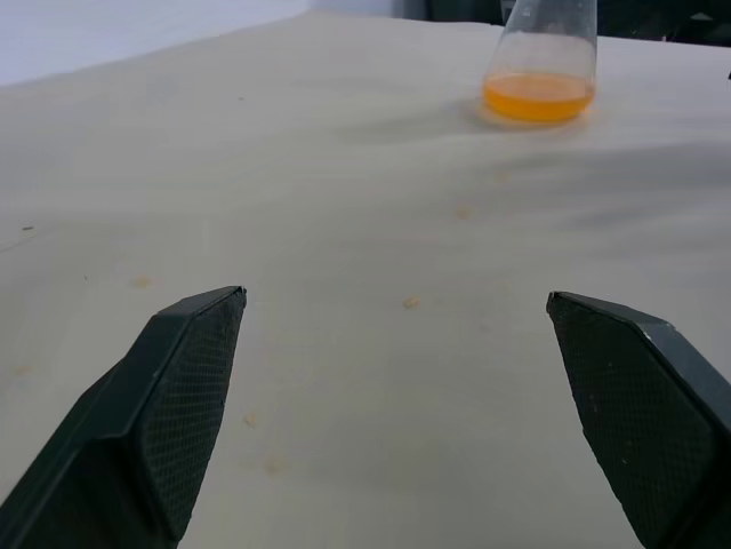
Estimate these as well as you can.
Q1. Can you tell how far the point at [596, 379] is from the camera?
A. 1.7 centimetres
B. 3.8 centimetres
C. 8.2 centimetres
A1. C

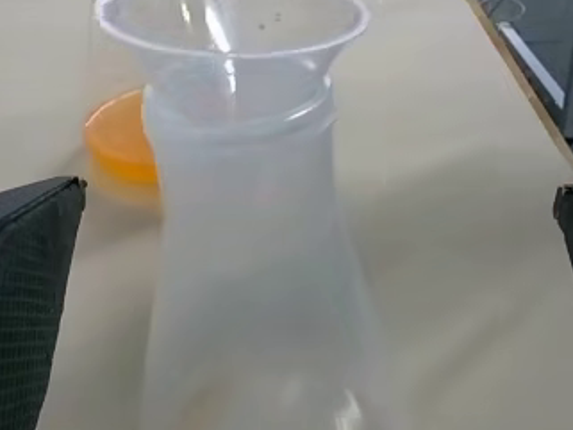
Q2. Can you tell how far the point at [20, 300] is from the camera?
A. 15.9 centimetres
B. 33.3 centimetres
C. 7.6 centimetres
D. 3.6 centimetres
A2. C

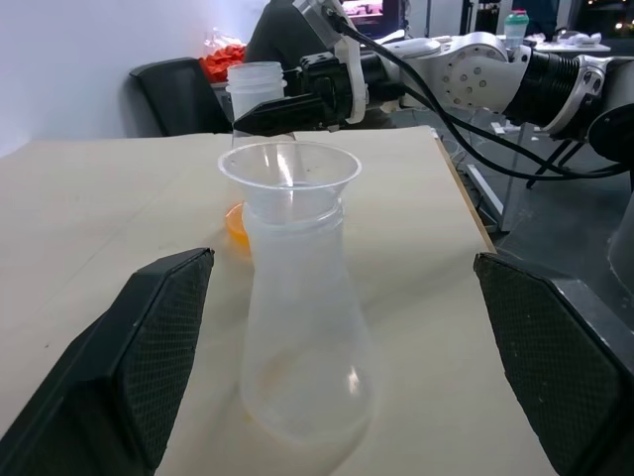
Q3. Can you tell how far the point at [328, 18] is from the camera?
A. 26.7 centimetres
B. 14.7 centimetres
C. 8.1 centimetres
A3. A

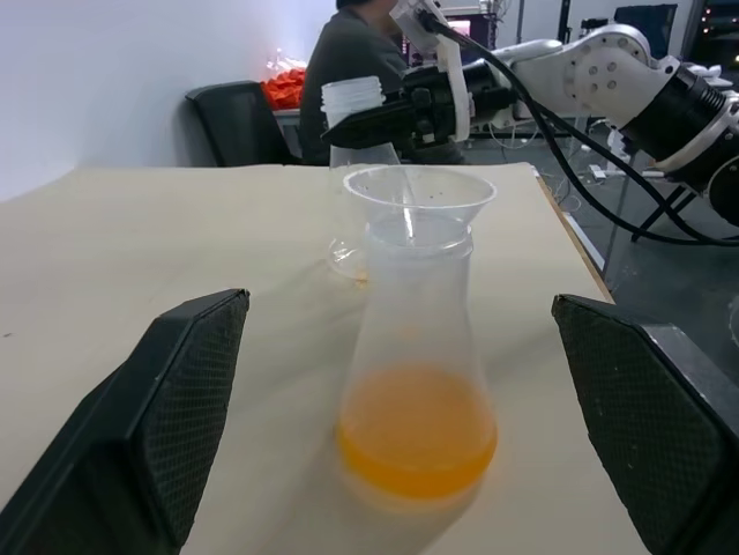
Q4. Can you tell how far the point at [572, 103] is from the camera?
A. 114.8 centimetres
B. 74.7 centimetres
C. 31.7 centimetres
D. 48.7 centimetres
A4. C

